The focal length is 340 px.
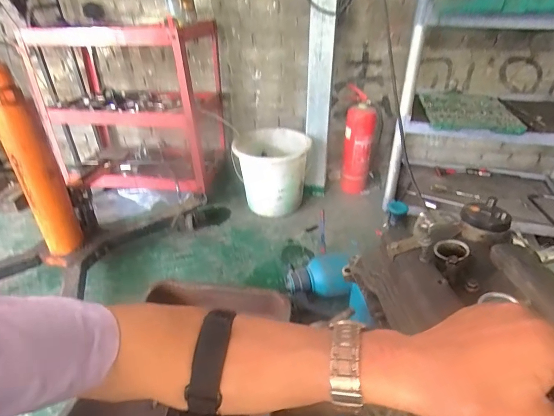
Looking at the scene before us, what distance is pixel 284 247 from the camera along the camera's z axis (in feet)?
4.434

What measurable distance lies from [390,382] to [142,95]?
1.549 metres

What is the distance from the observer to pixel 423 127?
44.29 inches

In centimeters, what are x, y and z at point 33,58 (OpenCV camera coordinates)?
(-103.5, -63.6, 143.7)

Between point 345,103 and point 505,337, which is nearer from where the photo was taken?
point 505,337

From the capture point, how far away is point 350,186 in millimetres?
1633

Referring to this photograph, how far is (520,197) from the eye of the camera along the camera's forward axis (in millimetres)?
1291

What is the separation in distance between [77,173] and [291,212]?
103.4cm

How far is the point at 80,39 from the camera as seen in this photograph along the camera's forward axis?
3.788 ft

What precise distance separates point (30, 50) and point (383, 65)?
144.4cm

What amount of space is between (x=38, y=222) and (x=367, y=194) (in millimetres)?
1374

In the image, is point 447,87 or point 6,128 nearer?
point 6,128

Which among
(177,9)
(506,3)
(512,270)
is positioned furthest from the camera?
(177,9)

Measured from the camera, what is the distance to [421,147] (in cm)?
160.2

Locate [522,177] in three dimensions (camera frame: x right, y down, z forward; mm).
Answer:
(1053, -131, 1451)

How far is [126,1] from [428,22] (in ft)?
3.942

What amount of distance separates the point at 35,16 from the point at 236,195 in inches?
42.20

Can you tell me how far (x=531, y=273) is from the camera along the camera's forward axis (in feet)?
1.078

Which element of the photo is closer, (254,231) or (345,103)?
(254,231)

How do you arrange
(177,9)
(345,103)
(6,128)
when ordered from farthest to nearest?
(345,103)
(177,9)
(6,128)

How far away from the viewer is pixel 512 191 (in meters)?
1.330

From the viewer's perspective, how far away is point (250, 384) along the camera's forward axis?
24.1 centimetres

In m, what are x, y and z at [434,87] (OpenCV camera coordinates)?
(0.671, -0.514, 1.443)
